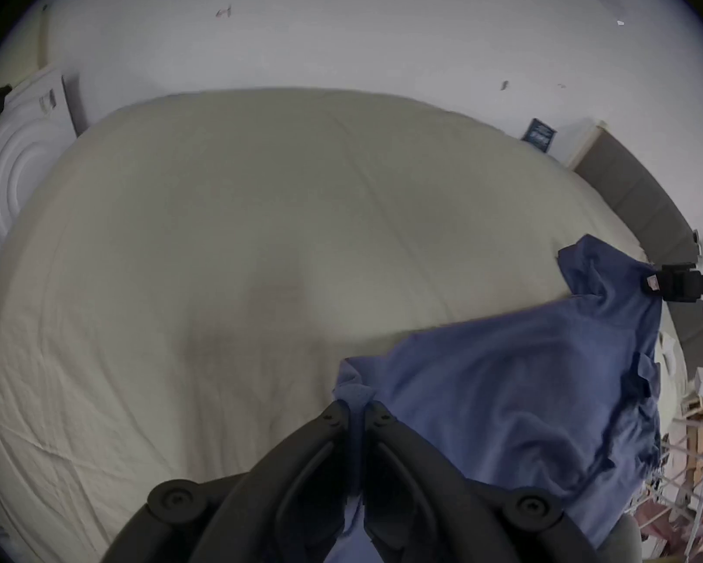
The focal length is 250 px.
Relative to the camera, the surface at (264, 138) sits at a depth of 13 in.
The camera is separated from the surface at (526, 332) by 8 in.
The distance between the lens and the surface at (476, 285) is 10 in.
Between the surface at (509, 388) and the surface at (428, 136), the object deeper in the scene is the surface at (428, 136).
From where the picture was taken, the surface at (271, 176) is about 11 in away.
